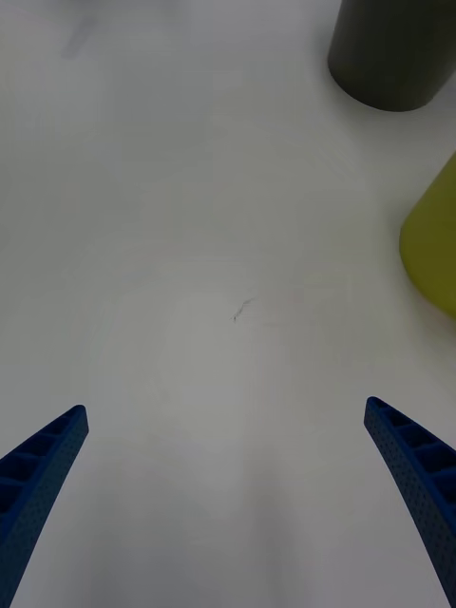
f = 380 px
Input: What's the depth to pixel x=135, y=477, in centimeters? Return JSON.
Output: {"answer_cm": 28.8}
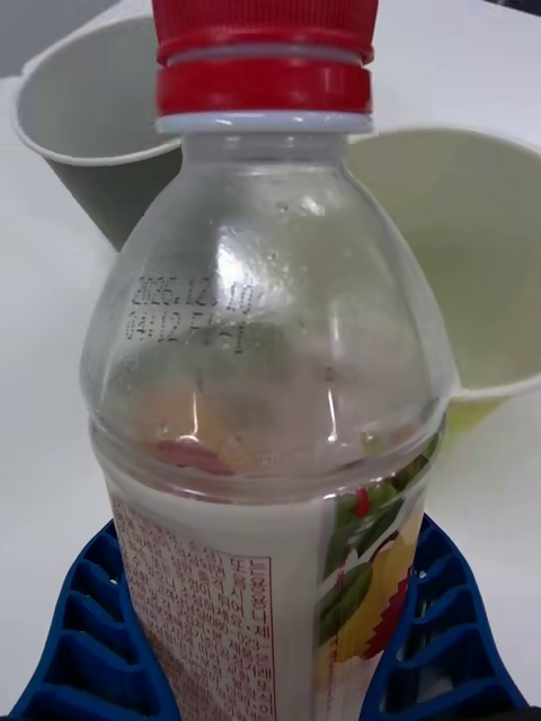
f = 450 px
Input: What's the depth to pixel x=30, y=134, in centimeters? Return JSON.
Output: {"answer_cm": 37.3}
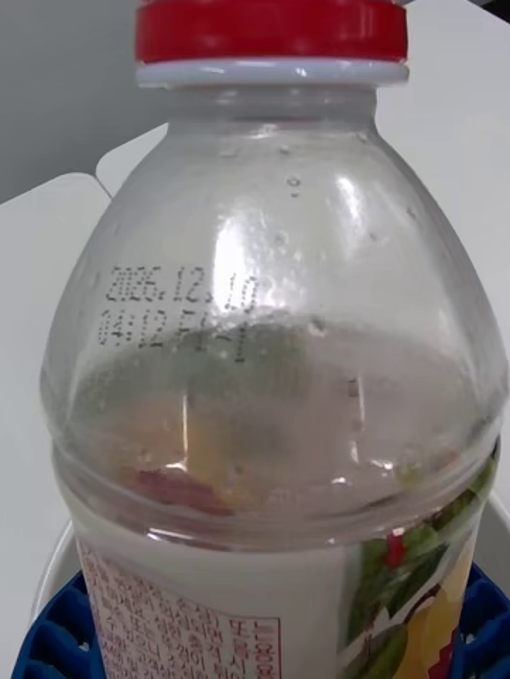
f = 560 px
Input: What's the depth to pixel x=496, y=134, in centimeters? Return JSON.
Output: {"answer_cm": 66.6}
